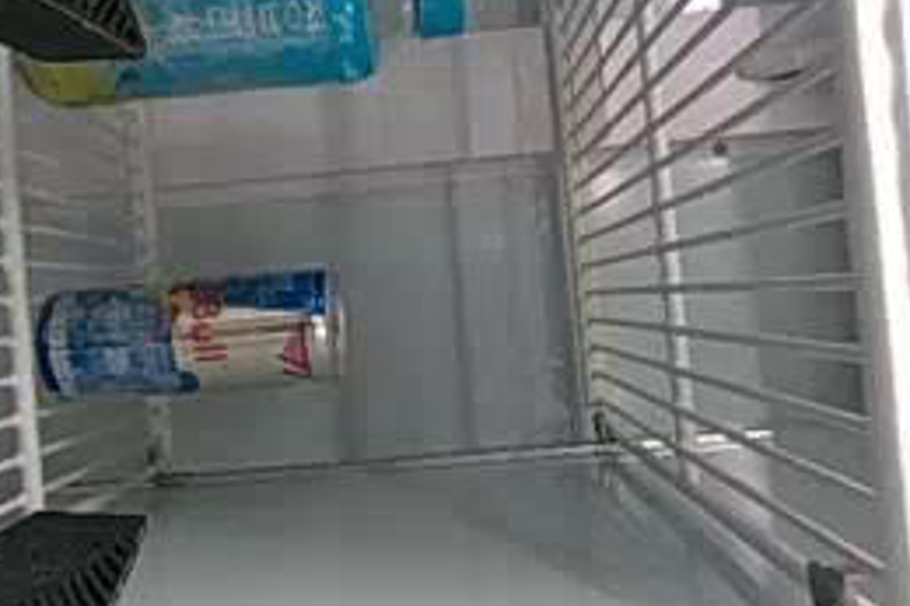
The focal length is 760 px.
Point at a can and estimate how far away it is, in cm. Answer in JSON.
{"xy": [225, 334], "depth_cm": 32.9}
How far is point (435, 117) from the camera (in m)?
0.50
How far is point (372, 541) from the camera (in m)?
0.32
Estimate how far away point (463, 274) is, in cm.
50.6
